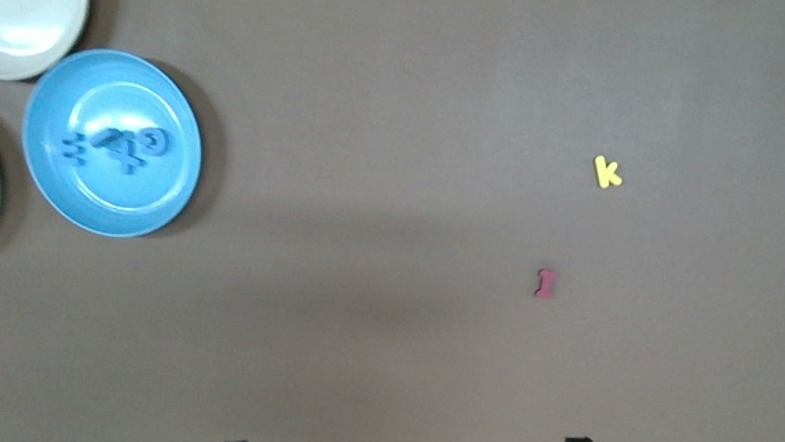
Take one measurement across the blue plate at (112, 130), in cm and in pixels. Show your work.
True size ≈ 19.8 cm
Edge pixels: (112, 51), (112, 236)
Size in pixels = 236 − 51 = 185 px
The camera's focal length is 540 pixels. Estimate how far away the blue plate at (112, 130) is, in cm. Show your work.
Depth = focal length × true size ÷ size in pixels = 540 × 19.8 ÷ 185 = 57.8 cm
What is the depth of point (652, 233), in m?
0.571
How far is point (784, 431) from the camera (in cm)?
59.8
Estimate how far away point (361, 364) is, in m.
0.618
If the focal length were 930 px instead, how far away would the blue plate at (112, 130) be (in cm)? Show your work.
Depth = focal length × true size ÷ size in pixels = 930 × 19.8 ÷ 185 = 99.5 cm
